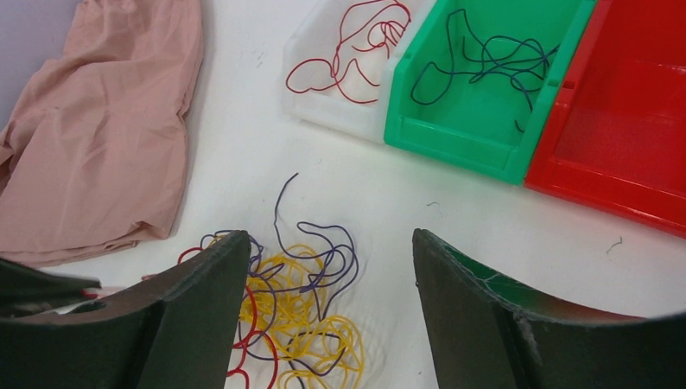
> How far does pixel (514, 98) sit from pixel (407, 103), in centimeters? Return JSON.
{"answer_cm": 11}
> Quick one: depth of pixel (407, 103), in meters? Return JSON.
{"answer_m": 0.33}
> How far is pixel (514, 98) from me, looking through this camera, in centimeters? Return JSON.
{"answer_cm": 35}
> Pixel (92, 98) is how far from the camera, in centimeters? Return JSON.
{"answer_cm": 50}
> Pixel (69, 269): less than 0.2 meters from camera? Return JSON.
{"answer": false}
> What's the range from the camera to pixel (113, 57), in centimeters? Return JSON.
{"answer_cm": 54}
